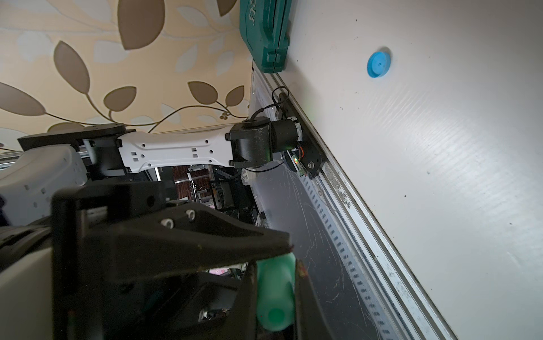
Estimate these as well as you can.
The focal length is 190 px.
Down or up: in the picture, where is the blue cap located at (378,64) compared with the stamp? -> Up
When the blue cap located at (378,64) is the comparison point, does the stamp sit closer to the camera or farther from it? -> Closer
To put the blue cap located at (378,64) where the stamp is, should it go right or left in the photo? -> Left
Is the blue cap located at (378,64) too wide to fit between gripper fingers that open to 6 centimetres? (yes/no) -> No
